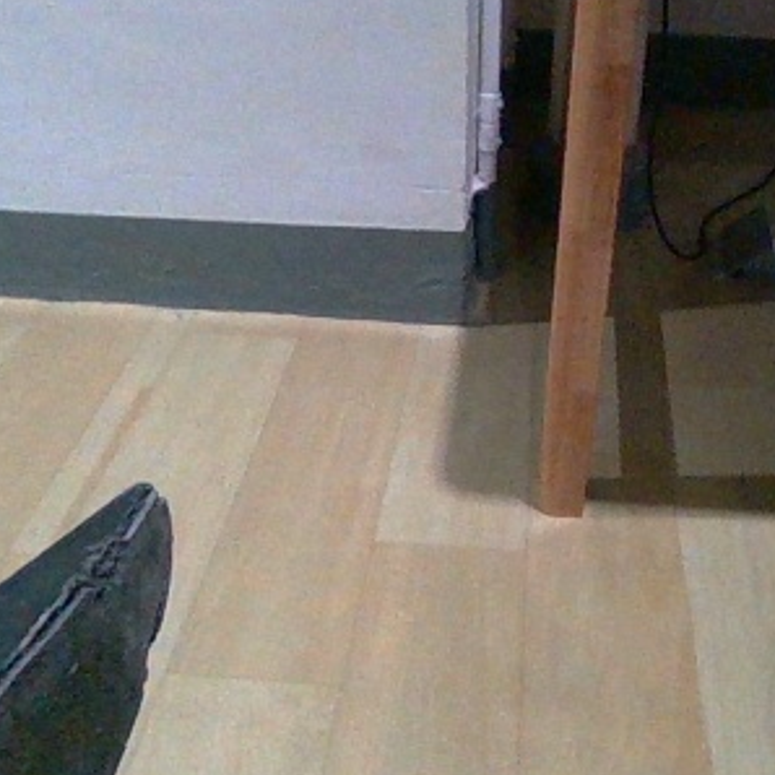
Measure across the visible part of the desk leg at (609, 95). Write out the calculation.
True size ~ 3.9 cm
Edges: (570, 92), (632, 97)
Size in the image = sqrt((632 - 570)**2 + (97 - 92)**2) = 62 px
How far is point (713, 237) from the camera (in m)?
1.275
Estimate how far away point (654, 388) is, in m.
1.002
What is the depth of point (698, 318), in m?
1.113
